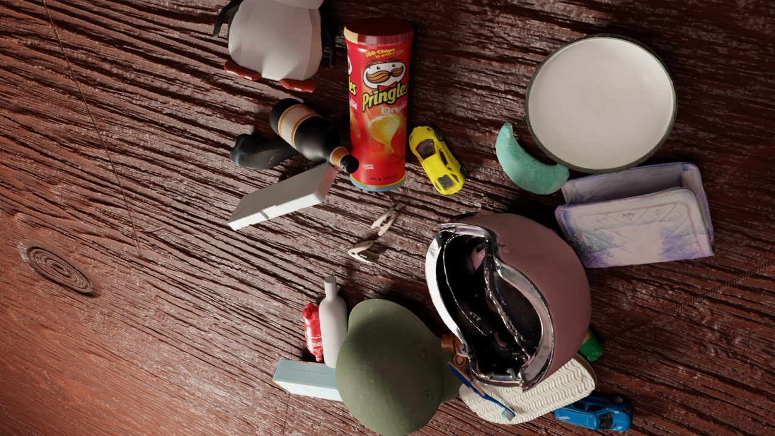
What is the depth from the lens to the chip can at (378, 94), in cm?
73.9
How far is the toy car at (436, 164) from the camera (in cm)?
77.3
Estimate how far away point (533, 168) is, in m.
0.683
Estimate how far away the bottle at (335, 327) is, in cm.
102.8
